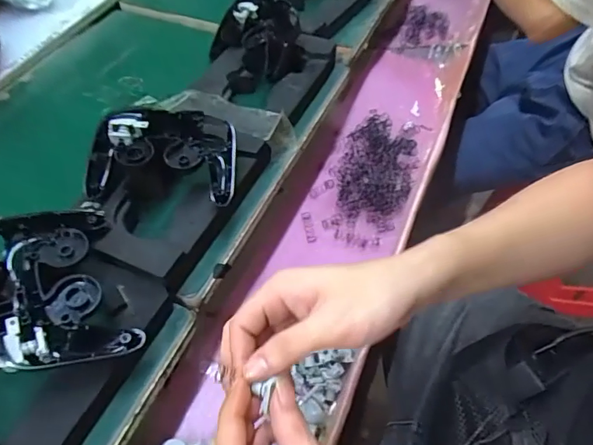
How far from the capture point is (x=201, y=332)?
498mm

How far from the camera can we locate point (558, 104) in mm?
784

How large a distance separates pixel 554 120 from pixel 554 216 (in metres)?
0.50

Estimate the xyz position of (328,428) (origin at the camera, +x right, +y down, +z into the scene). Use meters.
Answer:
(0.031, 0.195, 0.434)

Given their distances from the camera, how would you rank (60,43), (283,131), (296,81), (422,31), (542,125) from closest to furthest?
1. (283,131)
2. (296,81)
3. (60,43)
4. (542,125)
5. (422,31)

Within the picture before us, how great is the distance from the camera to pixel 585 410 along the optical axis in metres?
0.35

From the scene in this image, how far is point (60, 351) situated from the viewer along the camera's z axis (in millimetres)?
333

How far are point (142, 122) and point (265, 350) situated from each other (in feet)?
0.93

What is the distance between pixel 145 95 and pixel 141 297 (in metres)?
0.31

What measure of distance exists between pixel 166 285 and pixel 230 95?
0.26 meters

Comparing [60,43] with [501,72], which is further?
[501,72]

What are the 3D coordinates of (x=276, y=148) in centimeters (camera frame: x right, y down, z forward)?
(-2.2, -8.4, 51.8)

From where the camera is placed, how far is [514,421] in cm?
40.0

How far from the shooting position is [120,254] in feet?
1.31

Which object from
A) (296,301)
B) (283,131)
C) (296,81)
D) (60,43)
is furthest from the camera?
(60,43)

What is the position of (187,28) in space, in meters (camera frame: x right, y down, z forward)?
(-0.167, -0.297, 0.702)

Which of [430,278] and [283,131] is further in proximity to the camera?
[283,131]

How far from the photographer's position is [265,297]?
299mm

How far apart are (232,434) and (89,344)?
155 mm

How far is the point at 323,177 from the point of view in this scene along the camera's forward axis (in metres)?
0.61

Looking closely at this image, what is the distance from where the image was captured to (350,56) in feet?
2.15

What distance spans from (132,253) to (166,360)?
0.317 feet

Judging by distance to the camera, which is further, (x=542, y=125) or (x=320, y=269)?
(x=542, y=125)
